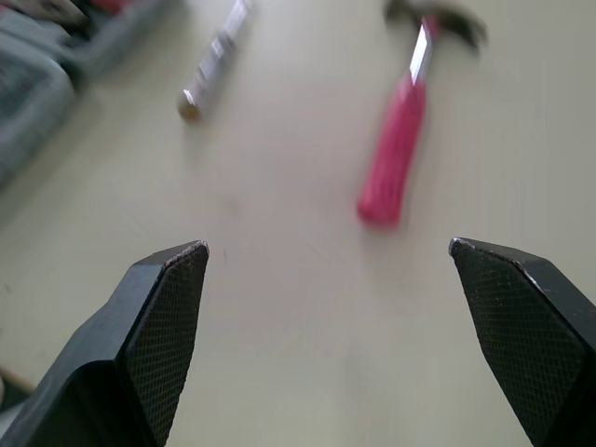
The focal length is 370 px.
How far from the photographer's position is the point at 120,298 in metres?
0.065

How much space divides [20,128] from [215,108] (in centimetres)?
10.8

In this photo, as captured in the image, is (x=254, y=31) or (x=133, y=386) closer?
(x=133, y=386)

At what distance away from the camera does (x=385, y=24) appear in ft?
0.863

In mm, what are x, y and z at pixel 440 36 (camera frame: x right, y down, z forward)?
(101, -134, 256)

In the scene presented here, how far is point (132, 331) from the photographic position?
6.0 centimetres

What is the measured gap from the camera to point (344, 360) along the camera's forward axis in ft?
0.544

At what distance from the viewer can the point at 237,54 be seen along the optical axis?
25.1 centimetres

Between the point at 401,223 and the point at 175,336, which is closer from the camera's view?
the point at 175,336

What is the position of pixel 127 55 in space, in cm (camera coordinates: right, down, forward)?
(-11.6, -11.6, 24.6)

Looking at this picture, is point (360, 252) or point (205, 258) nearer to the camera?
point (205, 258)

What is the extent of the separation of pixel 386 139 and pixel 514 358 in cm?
15.9

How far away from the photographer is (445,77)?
24.2 cm

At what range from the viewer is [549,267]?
0.071 metres

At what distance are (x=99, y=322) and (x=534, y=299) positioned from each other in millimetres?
77

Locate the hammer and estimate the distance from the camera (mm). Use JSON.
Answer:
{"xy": [401, 149], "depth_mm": 211}

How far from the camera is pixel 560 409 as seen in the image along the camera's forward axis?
0.061 metres

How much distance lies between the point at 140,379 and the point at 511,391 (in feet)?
0.237
